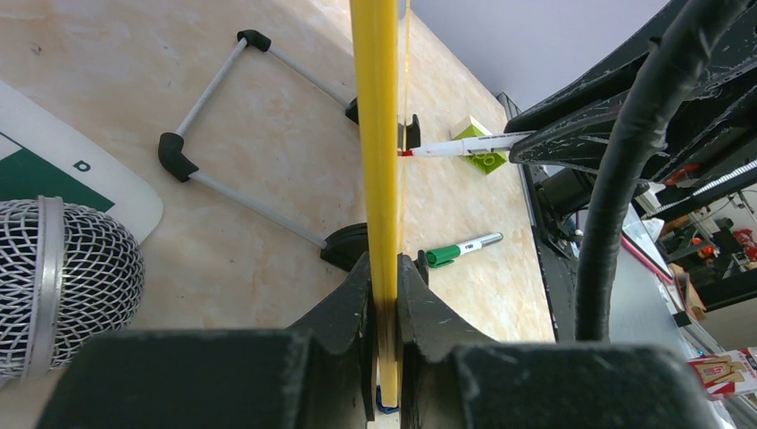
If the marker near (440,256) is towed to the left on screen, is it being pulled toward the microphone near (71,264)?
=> yes
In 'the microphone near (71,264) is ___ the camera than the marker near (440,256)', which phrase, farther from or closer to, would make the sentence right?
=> closer to
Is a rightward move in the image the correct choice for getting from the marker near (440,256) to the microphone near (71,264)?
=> no
